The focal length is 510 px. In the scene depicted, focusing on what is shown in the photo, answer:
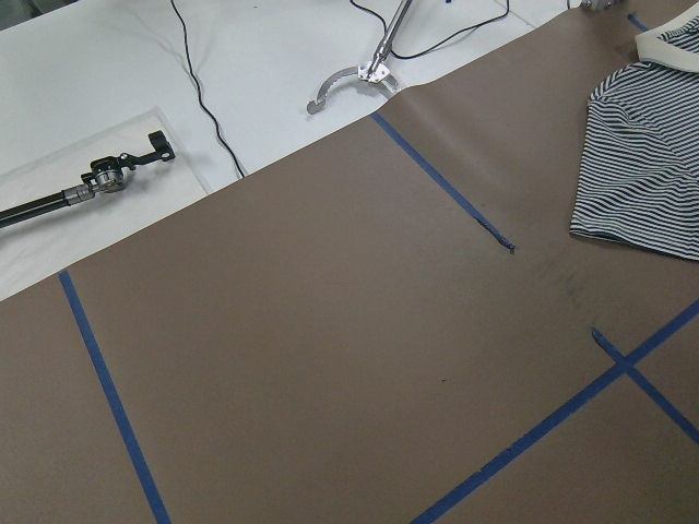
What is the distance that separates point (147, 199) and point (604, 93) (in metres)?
0.622

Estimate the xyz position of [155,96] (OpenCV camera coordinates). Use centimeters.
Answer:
(-31.7, -27.5, 82.9)

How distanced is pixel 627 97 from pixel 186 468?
2.124 ft

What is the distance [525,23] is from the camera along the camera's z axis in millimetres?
888

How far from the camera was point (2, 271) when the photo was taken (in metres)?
0.668

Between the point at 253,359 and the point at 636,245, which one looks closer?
the point at 253,359

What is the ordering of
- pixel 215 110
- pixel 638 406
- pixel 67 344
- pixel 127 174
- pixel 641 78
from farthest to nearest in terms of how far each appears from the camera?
pixel 215 110 > pixel 127 174 > pixel 641 78 > pixel 67 344 > pixel 638 406

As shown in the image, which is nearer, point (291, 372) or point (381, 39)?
point (291, 372)

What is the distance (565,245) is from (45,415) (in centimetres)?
53.0

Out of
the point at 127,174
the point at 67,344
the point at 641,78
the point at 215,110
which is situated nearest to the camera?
the point at 67,344

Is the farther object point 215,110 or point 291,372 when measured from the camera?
point 215,110

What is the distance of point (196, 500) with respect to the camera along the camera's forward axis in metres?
0.419

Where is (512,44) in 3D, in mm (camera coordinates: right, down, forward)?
(223, -303, 696)

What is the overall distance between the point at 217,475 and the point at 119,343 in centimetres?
16.6

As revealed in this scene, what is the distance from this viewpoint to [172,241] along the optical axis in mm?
553

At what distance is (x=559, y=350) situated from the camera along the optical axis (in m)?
0.471

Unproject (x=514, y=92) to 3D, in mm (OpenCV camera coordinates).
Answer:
(210, -221, 649)

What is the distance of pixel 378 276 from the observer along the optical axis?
0.520 metres

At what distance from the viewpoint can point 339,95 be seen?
31.99 inches

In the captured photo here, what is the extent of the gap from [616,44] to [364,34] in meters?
0.407

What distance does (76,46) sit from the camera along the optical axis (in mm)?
904

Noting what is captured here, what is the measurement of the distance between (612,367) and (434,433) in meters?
0.175

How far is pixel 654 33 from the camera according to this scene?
0.673m
